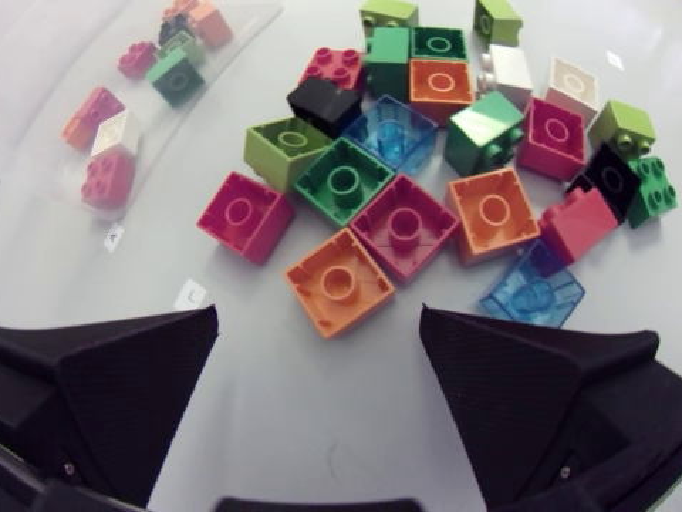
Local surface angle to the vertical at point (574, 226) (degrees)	90°
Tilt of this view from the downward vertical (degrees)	18°
